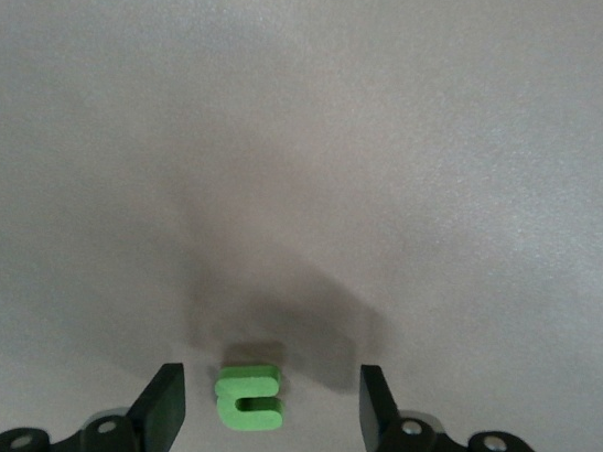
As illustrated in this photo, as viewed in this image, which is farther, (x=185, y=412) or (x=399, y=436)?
(x=185, y=412)

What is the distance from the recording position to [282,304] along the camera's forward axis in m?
0.15

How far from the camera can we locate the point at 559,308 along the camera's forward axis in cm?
15.3

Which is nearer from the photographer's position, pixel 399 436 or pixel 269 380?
pixel 399 436

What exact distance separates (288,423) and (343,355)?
0.122ft

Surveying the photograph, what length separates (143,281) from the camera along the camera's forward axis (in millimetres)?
155

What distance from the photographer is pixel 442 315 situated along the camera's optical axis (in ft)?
0.51

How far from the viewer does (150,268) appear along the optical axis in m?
0.15

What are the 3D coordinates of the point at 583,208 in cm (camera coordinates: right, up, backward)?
(9.6, 0.6, -14.5)

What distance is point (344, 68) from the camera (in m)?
0.14

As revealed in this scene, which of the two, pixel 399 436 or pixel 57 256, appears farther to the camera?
pixel 57 256

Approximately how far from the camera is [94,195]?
0.15m

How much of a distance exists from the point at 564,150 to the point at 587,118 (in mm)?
12

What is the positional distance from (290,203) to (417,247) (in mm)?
47

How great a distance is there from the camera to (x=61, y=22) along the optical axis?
0.446 ft

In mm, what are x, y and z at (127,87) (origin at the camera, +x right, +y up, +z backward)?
(-57, 45, -140)

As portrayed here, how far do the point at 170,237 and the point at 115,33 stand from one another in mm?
68

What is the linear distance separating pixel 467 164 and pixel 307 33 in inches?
2.64

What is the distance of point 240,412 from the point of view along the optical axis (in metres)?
0.16

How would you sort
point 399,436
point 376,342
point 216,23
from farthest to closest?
point 376,342
point 216,23
point 399,436

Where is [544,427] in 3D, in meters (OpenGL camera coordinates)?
(0.095, -0.079, -0.164)

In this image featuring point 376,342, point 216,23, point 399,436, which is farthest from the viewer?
point 376,342
